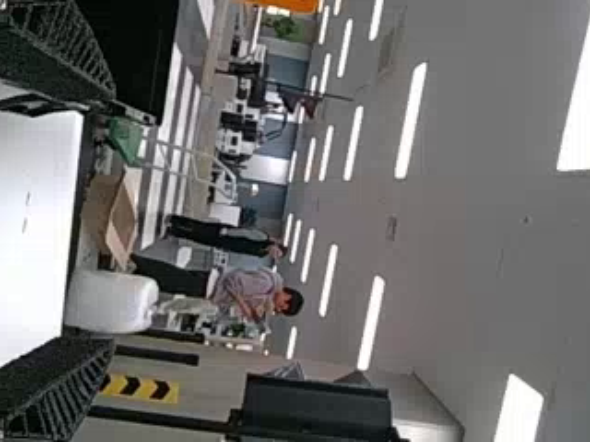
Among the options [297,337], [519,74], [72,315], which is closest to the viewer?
[72,315]

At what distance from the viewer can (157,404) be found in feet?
8.16

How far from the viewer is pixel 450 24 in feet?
13.41

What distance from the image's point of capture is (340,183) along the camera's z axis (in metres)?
7.46

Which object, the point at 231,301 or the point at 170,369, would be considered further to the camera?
the point at 231,301

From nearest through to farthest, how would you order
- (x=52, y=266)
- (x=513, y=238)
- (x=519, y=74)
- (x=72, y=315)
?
(x=52, y=266) < (x=72, y=315) < (x=513, y=238) < (x=519, y=74)

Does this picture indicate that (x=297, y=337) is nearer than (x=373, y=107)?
No

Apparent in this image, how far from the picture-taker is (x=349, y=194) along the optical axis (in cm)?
669.7

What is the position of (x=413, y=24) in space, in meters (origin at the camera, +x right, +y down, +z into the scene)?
(1.469, -2.449, 5.055)

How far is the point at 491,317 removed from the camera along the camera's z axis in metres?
2.67

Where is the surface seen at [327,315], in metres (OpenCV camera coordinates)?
(0.523, 1.579, 6.715)

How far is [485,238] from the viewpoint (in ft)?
9.46

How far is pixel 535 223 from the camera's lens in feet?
7.97

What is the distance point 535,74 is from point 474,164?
0.75 meters

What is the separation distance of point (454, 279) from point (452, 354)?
1.852ft

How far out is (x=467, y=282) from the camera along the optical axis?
299.6cm

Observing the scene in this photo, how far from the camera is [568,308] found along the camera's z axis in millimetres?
2095

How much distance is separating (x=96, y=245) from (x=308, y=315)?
576.2cm

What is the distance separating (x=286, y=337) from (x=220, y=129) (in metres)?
5.00

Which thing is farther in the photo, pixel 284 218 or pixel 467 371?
pixel 284 218

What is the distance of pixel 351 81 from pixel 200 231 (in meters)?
4.24

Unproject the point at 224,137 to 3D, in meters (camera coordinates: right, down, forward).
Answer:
(-1.641, -1.932, 9.090)

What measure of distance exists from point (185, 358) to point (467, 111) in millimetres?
2957
